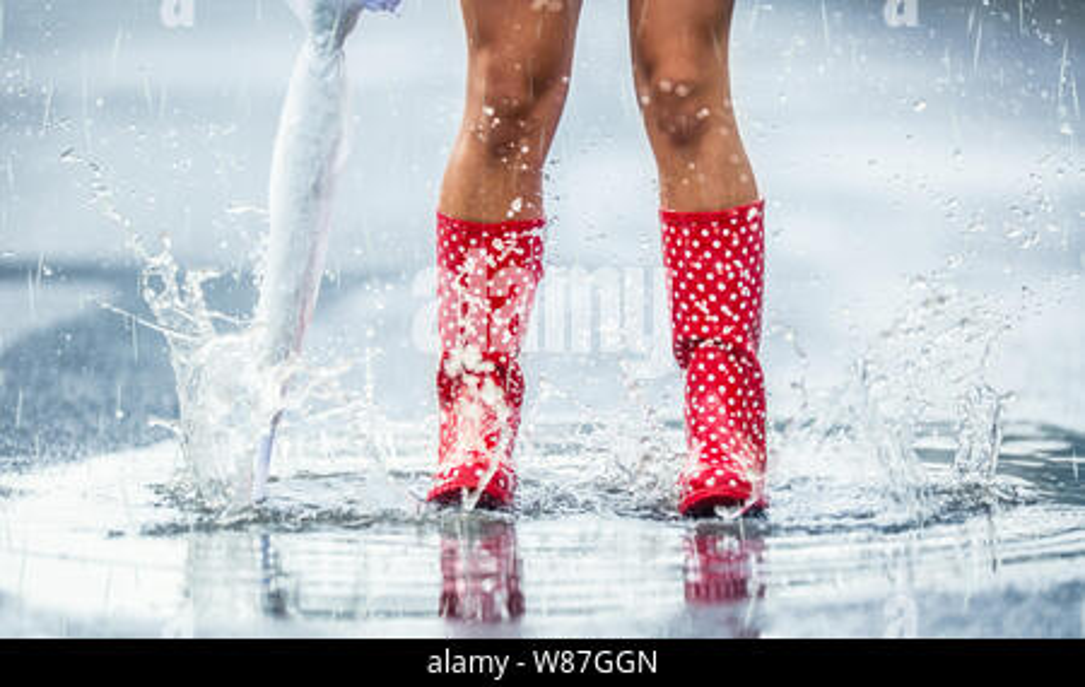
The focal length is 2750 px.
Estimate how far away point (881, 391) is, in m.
3.252
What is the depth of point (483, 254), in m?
3.359
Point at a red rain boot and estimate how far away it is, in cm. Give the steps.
Pixel: (719, 353)
Edge pixels: (714, 213), (724, 505)
Size in pixels = √((724 - 714)² + (505 - 213)²) = 292 px
Real size ≈ 35.0 cm
Depth = focal length · real size / size in pixels = 2750 · 35.0 / 292 = 329.6 cm
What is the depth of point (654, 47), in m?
3.261
